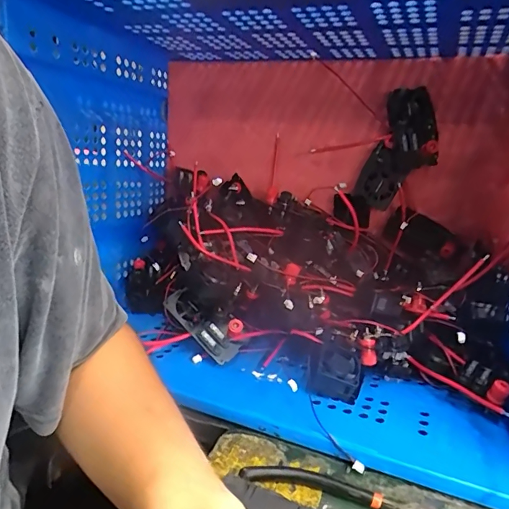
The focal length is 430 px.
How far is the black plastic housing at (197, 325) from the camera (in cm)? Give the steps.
Edge pixels: (172, 292), (235, 355)
True size ≈ 9.8 cm
Apparent size = √((235 − 172)² + (355 − 292)²) = 89 px
Depth = focal length × true size / apparent size = 430 × 9.8 / 89 = 47.3 cm
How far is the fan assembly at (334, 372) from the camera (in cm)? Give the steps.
Edge pixels: (308, 363), (363, 378)
True size ≈ 5.7 cm
Apparent size = √((363 − 308)² + (378 − 363)²) = 57 px
Depth = focal length × true size / apparent size = 430 × 5.7 / 57 = 43.0 cm
